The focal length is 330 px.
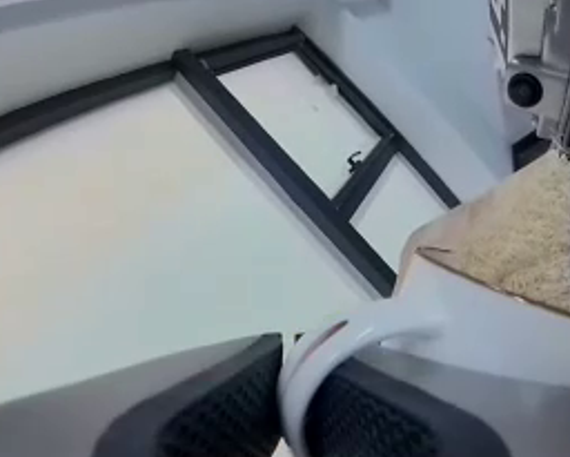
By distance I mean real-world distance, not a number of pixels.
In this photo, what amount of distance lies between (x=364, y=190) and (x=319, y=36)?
0.940 meters

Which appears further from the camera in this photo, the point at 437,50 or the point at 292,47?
the point at 437,50

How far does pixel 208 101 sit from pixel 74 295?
83.0 cm

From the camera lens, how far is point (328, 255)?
4.156 ft

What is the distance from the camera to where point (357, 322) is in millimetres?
93

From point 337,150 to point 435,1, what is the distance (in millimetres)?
1447

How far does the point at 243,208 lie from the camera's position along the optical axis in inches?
46.03

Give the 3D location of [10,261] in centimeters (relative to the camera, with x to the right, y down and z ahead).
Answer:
(-68.7, 10.6, 72.3)

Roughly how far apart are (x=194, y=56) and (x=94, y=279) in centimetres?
94.6

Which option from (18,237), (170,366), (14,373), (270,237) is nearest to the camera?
(170,366)

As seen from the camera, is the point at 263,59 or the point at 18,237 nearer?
the point at 18,237

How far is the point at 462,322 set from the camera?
9.3cm

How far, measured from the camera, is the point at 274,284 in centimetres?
110.3

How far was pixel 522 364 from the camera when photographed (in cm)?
8.8

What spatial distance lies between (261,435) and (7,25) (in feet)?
3.229

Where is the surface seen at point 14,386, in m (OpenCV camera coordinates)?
(-0.601, 0.378, 0.628)

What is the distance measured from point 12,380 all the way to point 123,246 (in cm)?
44.0

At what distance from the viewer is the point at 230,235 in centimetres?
110.0

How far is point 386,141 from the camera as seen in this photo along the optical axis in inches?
65.95

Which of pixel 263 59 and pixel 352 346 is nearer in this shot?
pixel 352 346

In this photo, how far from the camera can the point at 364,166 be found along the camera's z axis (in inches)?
59.58

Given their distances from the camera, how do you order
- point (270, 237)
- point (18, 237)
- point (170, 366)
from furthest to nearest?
1. point (270, 237)
2. point (18, 237)
3. point (170, 366)

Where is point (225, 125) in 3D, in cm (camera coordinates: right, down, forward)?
(-22.8, -38.8, 123.5)
